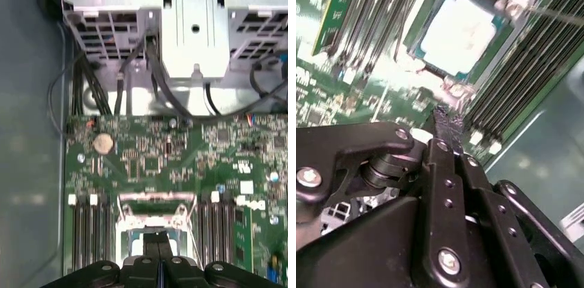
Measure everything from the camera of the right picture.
(1) the cpu seen at (x=469, y=35) broader than 2 centimetres
(yes/no)
Solution: yes
(2) What depth does the camera see the thin metal lever seen at (x=558, y=12) at? Roughly is fine. Say it as you would aloud.
Solution: nineteen centimetres
(3) Compute the depth of the cpu seen at (x=469, y=35) in camera coordinates. Roughly is fine. Say it as you would aloud.
Solution: nineteen centimetres
